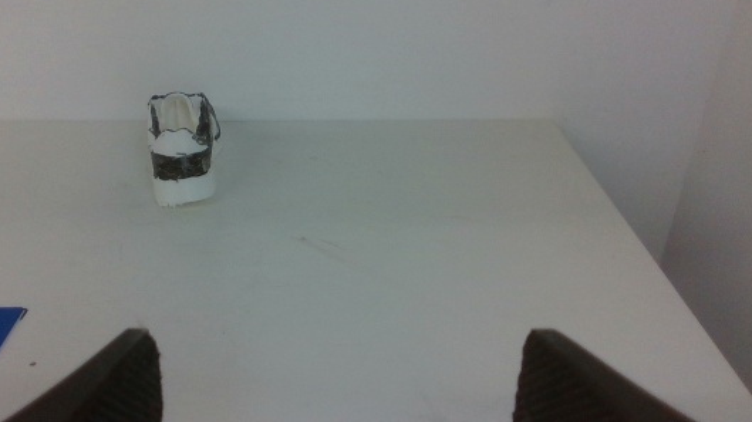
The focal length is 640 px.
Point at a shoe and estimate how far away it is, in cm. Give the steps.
Pixel: (185, 137)
Opposite edges: (151, 149), (212, 147)
Size in the image = sqrt((212 - 151)^2 + (149 - 147)^2) = 61 px
Real size: about 4.4 cm
Distance from the camera = focal length * real size / size in the image = 640 * 4.4 / 61 = 46.2 cm
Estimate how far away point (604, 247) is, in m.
0.435
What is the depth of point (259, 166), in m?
0.544
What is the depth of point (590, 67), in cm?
60.1
